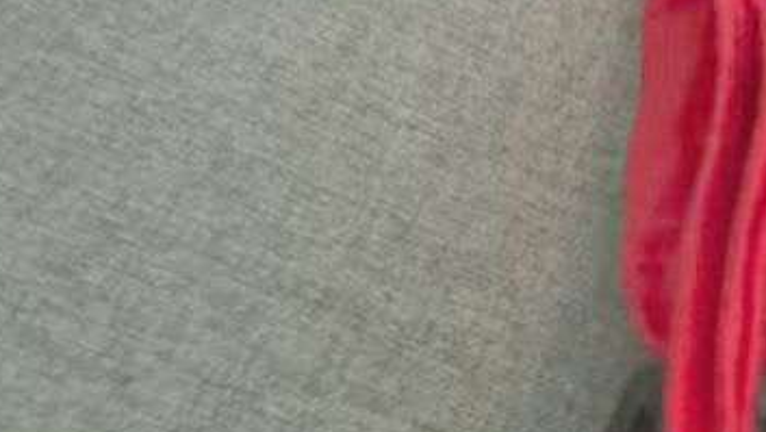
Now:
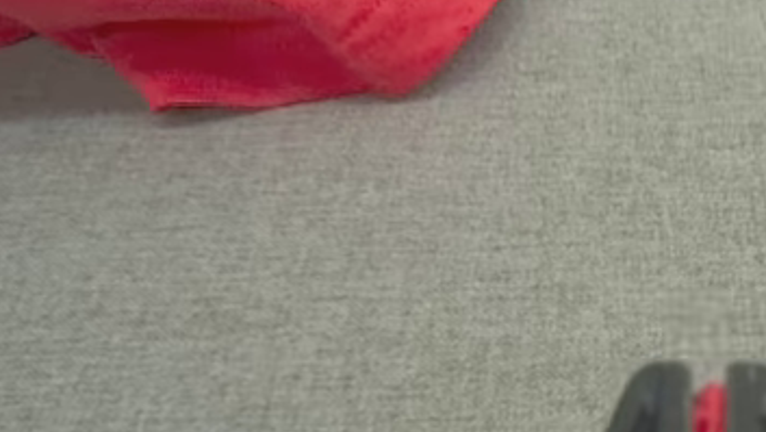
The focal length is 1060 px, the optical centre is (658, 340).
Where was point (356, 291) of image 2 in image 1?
out of view
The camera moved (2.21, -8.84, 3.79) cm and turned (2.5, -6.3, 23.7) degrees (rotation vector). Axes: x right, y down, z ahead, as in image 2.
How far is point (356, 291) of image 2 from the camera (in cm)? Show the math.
Match in image 1: out of view, so can't triangulate
Depth ≈ 18.7 cm
